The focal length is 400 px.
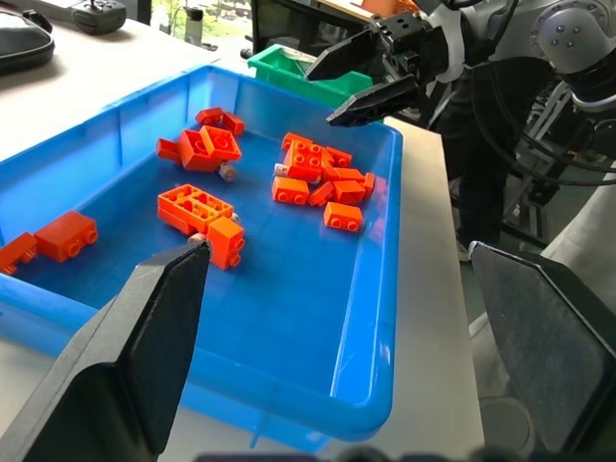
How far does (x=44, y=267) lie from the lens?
0.232 meters

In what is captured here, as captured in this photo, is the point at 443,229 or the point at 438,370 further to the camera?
the point at 443,229

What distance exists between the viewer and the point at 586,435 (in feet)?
0.207

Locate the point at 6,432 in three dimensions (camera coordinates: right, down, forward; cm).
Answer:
(-4.2, 2.8, 5.3)

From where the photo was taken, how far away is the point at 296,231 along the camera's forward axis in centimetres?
33.3

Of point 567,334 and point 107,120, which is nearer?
point 567,334

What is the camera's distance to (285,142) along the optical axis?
1.464ft

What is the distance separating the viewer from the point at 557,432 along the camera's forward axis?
6.8 cm

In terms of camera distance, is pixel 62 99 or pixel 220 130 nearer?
pixel 220 130

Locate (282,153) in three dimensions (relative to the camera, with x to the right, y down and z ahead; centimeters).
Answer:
(-2.8, -8.6, 44.0)

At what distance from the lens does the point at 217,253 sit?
0.880 ft

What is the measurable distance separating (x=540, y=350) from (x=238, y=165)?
352 millimetres

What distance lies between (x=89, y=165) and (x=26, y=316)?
6.25 inches

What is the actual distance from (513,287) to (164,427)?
0.076m

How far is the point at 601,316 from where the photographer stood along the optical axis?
65mm

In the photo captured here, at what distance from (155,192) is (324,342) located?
185 millimetres

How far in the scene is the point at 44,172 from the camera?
0.792 ft
